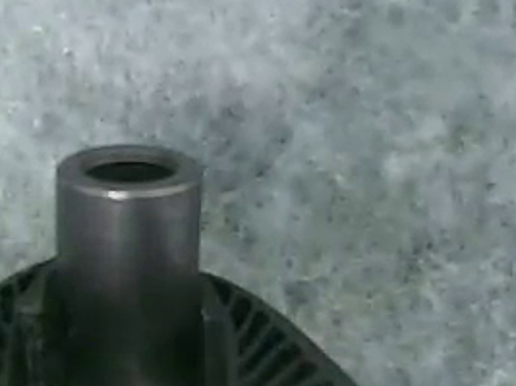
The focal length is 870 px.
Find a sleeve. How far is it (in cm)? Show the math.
Location: (126, 259)
Edge pixels: (58, 293), (201, 293)
Apparent size = 201 − 58 = 143 px
Actual size ≈ 1.9 cm
Distance from the camera = focal length × actual size / apparent size = 870 × 1.9 / 143 = 11.6 cm
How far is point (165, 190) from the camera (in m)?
0.110
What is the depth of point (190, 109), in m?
0.140
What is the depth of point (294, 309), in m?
0.141
